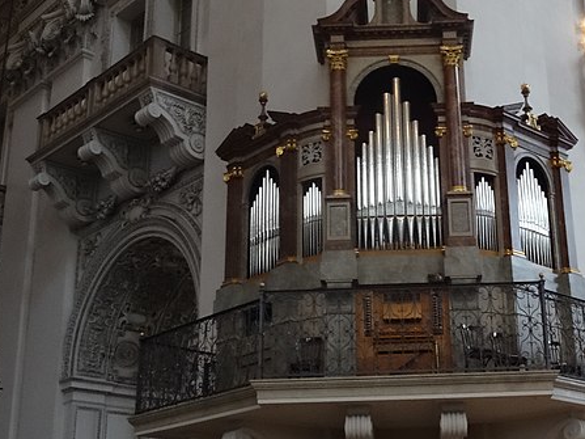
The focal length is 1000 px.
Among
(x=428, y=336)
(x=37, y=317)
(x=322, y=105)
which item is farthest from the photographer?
(x=37, y=317)

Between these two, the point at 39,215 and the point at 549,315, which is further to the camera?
the point at 39,215

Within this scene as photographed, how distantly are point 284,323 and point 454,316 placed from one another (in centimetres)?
136

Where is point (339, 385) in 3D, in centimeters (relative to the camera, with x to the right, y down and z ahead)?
(35, 122, 736)

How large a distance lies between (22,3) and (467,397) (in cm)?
1302

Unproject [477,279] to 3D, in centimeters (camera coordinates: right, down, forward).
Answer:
(149, 49, 798)

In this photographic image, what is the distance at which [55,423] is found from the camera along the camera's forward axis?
1336 cm

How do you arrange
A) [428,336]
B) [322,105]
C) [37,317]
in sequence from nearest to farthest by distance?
[428,336], [322,105], [37,317]

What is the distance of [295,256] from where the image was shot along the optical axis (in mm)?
8450

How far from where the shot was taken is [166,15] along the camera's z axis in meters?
14.0

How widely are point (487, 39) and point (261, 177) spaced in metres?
2.79

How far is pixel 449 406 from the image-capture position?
7463 mm

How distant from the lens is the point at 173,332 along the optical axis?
29.6 feet

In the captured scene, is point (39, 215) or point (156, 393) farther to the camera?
point (39, 215)

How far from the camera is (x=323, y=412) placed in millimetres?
7731

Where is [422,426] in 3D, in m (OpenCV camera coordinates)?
(1.08, 1.72, 8.28)

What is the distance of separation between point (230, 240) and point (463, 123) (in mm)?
2343

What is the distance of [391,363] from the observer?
7.79 meters

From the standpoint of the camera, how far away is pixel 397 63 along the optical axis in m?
8.78

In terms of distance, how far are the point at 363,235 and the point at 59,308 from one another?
6837 millimetres

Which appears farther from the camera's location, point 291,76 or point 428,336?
point 291,76

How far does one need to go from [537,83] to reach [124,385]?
7.04 metres

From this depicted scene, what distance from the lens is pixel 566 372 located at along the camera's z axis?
7.84 metres
